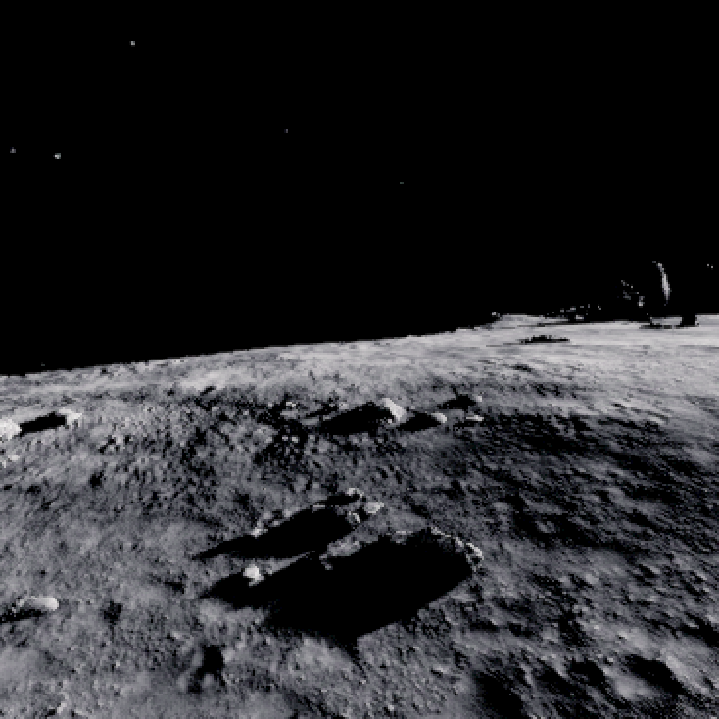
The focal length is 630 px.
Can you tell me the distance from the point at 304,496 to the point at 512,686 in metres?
7.29

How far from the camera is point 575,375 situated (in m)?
21.3

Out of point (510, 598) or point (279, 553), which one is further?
point (279, 553)

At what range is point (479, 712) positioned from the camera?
7149 mm

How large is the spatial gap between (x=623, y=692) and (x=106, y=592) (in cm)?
845

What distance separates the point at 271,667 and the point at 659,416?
12.1m

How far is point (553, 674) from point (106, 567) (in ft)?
27.2

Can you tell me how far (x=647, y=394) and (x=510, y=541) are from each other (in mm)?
9597

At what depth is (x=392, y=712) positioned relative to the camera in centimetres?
740

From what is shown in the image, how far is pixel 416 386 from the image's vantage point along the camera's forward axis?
22.0 metres

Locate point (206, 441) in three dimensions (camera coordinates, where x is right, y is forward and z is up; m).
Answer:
(-4.33, 18.30, -2.47)

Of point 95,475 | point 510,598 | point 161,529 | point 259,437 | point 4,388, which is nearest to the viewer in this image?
point 510,598

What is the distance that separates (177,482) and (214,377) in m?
13.5

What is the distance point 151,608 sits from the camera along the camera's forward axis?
34.0 feet

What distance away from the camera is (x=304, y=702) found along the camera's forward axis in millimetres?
7806

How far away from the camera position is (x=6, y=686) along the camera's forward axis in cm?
888

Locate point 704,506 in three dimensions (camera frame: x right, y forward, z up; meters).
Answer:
(6.42, 11.10, -2.77)

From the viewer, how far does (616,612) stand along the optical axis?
27.8 ft

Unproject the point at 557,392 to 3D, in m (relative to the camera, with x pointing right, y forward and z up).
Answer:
(6.22, 19.14, -1.13)

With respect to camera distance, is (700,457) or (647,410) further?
(647,410)

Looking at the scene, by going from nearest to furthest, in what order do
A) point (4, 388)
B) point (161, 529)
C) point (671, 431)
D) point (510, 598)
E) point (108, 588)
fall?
point (510, 598), point (108, 588), point (161, 529), point (671, 431), point (4, 388)

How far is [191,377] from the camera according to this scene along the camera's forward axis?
29488 mm

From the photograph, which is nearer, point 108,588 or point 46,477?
point 108,588
